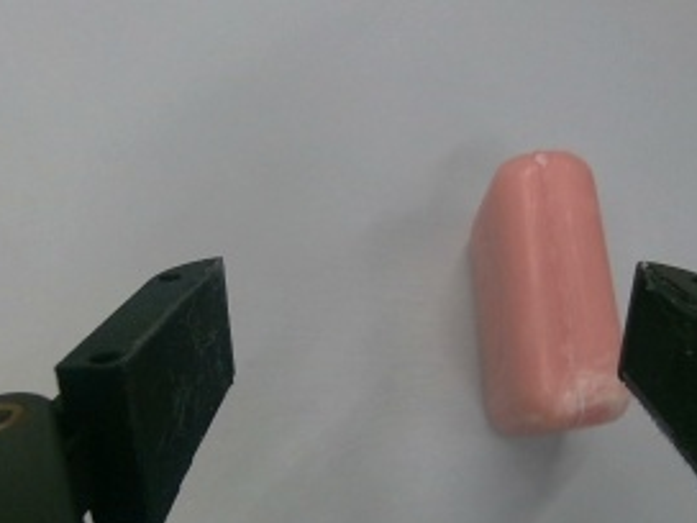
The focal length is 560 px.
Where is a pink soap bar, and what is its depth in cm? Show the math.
Pixel: (549, 296)
Edges: (529, 154), (559, 432)
Apparent span = √((559 − 529)² + (432 − 154)²) = 280 px
Physical span ≈ 7.6 cm
Depth = focal length × physical span / apparent span = 560 × 7.6 / 280 = 15.2 cm
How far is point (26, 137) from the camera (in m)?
0.21
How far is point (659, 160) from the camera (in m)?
0.22
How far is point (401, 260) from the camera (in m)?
0.20
